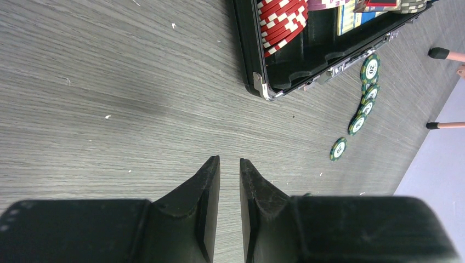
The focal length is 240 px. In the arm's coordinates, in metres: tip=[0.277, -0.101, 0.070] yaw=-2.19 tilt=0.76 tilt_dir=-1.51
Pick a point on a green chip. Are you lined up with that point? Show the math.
Green chip: at (339, 146)
Spot straight below the gripper: (186, 131)
Offset right in the image ≈ 0.249 m
Offset up in the image ≈ -0.091 m
Image right, in the arm's axes = (cos(yaw), sin(yaw)) = (cos(-2.19), sin(-2.19)) = (-0.580, -0.814)
Image up, in the arm's axes = (-sin(yaw), cos(yaw)) = (0.814, -0.580)
Move = offset right × image right + offset up × image up = 0.249 × (-0.580, -0.814) + (-0.091) × (0.814, -0.580) = (-0.218, -0.150) m
New position = tip + move = (0.277, -0.101) + (-0.218, -0.150) = (0.059, -0.251) m
Length of the move = √((-0.218)² + (-0.150)²) = 0.265 m
Lined up (within 0.02 m)? 0.265 ≥ 0.02, so no
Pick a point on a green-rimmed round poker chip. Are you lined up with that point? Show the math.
Green-rimmed round poker chip: at (372, 92)
Spot straight below the gripper: (186, 131)
Offset right in the image ≈ 0.294 m
Offset up in the image ≈ -0.011 m (measured in the arm's xy plane; from this camera angle, the point appears above the landing spot)
Image right, in the arm's axes = (cos(yaw), sin(yaw)) = (cos(-2.19), sin(-2.19)) = (-0.580, -0.814)
Image up, in the arm's axes = (-sin(yaw), cos(yaw)) = (0.814, -0.580)
Move = offset right × image right + offset up × image up = 0.294 × (-0.580, -0.814) + (-0.011) × (0.814, -0.580) = (-0.179, -0.233) m
New position = tip + move = (0.277, -0.101) + (-0.179, -0.233) = (0.098, -0.334) m
Length of the move = √((-0.179)² + (-0.233)²) = 0.294 m
Lined up (within 0.02 m)? 0.294 ≥ 0.02, so no
